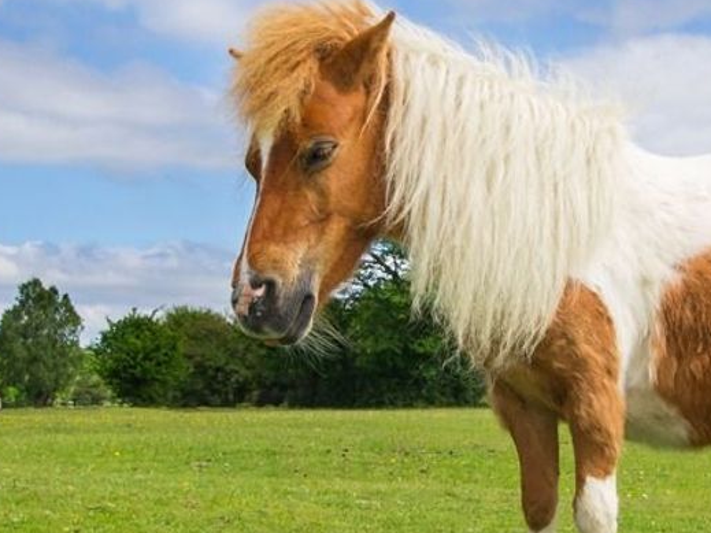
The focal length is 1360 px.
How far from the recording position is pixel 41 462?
60.7 ft

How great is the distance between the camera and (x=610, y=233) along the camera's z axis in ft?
22.2

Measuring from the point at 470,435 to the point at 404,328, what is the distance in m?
30.8

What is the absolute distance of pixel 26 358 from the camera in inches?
2295

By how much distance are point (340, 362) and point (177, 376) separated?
8352 millimetres

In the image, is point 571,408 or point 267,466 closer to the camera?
point 571,408

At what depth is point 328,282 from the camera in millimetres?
6379

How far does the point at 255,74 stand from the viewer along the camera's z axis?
6330mm

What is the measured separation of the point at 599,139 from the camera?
22.6 ft

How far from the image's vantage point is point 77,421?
30603mm

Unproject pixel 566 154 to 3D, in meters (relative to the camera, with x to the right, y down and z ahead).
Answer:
(1.03, -0.55, 6.73)

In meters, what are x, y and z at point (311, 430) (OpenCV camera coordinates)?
(-0.84, 3.15, 25.96)

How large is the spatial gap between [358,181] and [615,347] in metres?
1.48

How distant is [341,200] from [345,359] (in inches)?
2081

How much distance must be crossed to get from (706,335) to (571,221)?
0.99 m

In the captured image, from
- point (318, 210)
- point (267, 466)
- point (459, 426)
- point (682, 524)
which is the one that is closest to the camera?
point (318, 210)

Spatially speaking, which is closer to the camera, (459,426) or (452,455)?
(452,455)

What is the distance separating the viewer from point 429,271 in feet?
21.5

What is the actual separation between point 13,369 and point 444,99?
54136mm

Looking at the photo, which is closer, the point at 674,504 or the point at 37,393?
the point at 674,504

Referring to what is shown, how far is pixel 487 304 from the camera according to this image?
20.9 feet

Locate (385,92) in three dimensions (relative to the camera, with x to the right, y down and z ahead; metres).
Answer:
(0.14, -0.84, 6.61)

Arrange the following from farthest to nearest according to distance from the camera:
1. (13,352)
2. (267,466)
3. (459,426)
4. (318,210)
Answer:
(13,352) > (459,426) > (267,466) > (318,210)
